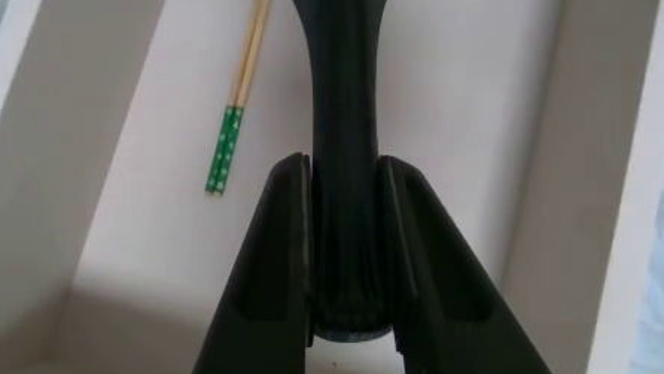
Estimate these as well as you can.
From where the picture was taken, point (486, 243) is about 15.5 inches away.
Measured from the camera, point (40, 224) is 12.3 inches away.
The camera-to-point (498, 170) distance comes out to 15.9 inches.
